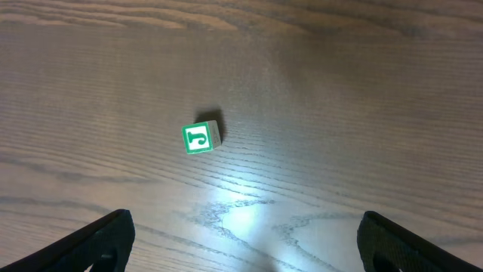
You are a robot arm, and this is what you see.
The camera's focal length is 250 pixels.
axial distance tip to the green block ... 15.1 cm
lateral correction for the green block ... left
